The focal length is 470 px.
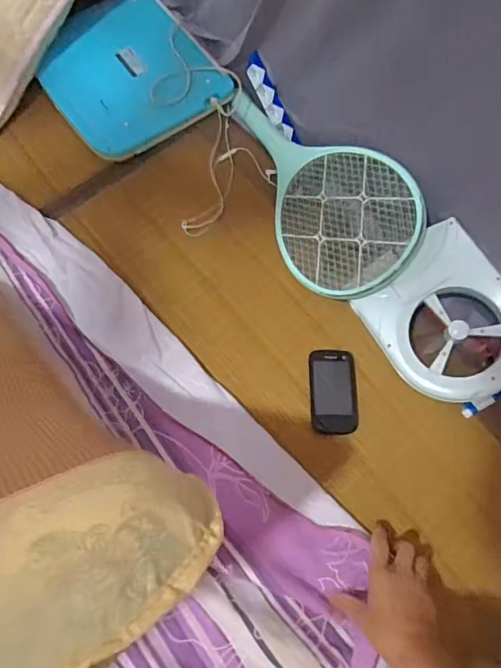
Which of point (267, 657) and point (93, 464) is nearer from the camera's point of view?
point (93, 464)

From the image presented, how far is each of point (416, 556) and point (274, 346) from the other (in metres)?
0.310

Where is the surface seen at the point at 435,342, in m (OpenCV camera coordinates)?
(0.266, 0.013, 0.680)

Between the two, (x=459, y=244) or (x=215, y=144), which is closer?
(x=459, y=244)

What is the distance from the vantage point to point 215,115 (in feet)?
2.576

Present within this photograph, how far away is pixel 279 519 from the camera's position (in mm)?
576

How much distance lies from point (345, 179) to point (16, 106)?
1.783 feet

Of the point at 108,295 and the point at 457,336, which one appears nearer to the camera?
the point at 457,336

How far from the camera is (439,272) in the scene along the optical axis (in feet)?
2.061

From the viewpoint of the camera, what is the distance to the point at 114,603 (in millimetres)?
237

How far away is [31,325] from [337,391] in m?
0.423

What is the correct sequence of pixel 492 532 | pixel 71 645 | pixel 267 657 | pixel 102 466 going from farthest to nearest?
pixel 492 532
pixel 267 657
pixel 102 466
pixel 71 645

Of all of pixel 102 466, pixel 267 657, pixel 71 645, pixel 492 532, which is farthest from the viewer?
pixel 492 532

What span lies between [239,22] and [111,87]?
230 mm

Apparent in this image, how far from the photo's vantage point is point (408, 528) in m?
0.584

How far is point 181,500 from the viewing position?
0.289 m

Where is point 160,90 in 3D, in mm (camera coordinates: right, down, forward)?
(-150, -403, 785)

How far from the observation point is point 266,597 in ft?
1.775

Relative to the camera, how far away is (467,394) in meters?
0.604

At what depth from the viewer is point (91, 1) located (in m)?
0.827

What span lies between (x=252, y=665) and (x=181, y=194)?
636mm

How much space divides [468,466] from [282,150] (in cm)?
54.3

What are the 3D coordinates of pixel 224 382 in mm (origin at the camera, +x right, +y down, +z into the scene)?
(-35, 66, 639)
